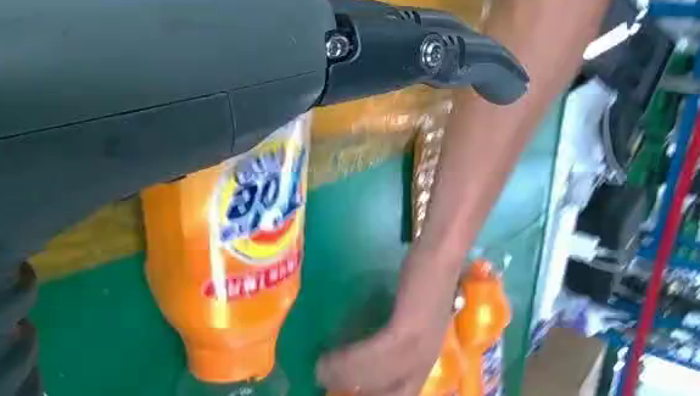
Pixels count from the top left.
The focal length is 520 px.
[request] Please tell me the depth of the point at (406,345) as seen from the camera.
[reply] 0.405 metres
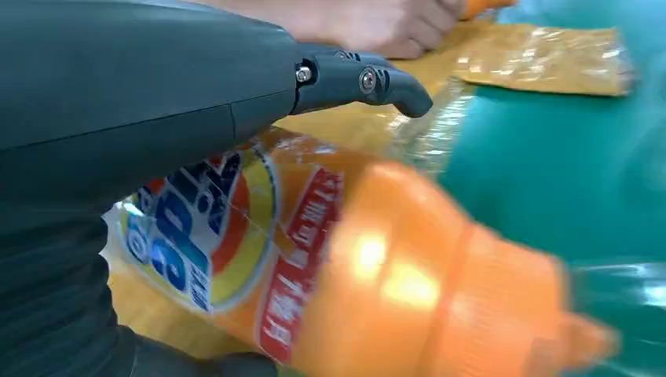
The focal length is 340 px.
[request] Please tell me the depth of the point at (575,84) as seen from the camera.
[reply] 0.244 metres
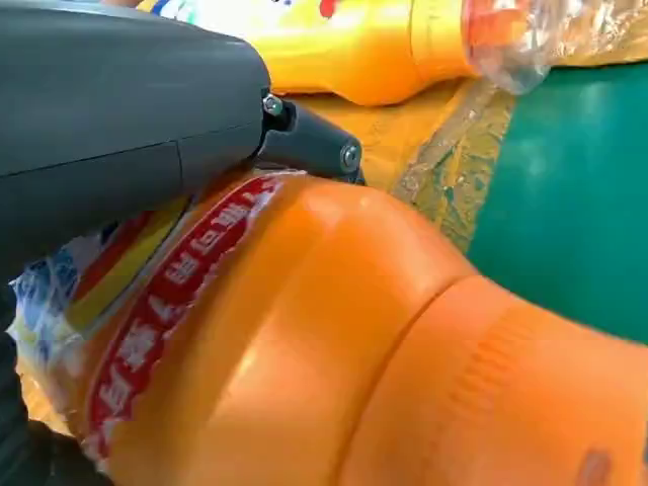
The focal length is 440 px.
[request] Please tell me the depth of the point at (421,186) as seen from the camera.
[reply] 0.202 metres
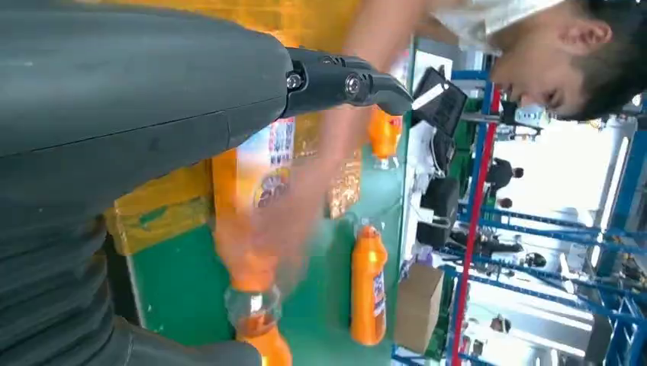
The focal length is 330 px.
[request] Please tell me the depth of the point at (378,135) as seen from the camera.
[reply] 0.649 metres
